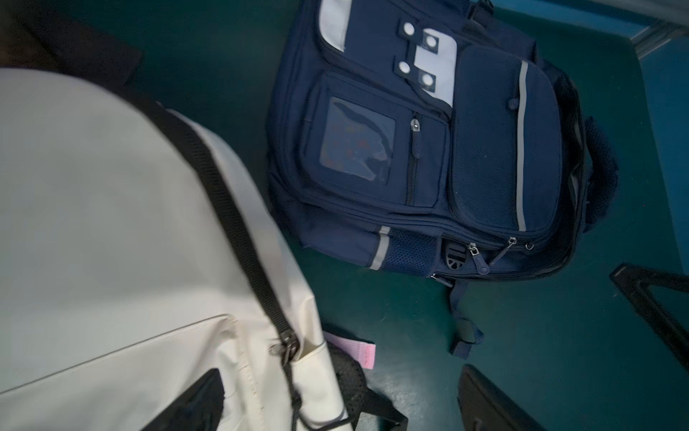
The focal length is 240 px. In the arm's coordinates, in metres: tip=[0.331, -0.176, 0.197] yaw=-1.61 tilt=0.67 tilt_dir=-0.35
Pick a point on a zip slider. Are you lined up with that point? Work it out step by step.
Zip slider: pixel (285, 345)
Spot straight below the gripper: (313, 316)
Offset right in the picture ≈ -0.020 m
Offset up in the picture ≈ -0.018 m
Picture right, in the arm's axes = (cos(yaw), sin(yaw)) = (cos(-1.61), sin(-1.61)) = (-0.039, -0.999)
Picture up, in the arm's axes = (-sin(yaw), cos(yaw)) = (0.999, -0.039)
Move = offset right × picture right + offset up × picture up = -0.020 × (-0.039, -0.999) + (-0.018) × (0.999, -0.039) = (-0.017, 0.021) m
Goal = tip + move = (0.331, -0.176) + (-0.017, 0.021) = (0.314, -0.155) m
Length of the move = √((-0.017)² + 0.021²) = 0.027 m
Lined up (within 0.02 m)? 0.027 ≥ 0.02, so no
